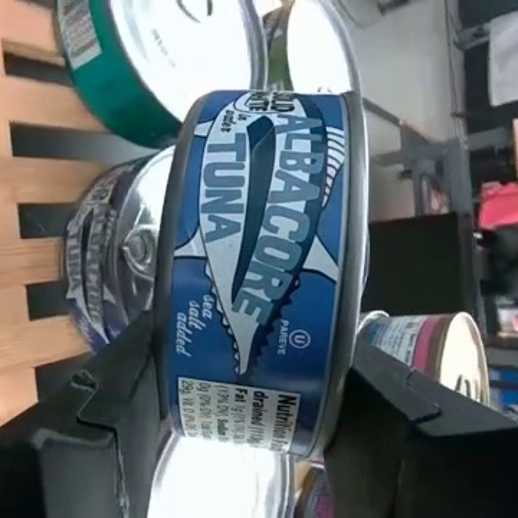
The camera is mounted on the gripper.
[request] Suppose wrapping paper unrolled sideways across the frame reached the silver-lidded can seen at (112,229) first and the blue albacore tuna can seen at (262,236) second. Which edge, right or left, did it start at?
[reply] left
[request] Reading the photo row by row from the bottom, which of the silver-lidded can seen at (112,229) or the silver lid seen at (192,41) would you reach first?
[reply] the silver-lidded can
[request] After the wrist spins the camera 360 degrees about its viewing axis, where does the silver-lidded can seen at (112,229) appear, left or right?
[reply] left
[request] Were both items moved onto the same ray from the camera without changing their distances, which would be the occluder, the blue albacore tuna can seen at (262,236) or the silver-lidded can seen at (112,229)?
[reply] the blue albacore tuna can
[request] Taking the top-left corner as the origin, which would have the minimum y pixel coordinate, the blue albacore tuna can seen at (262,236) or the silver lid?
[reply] the silver lid
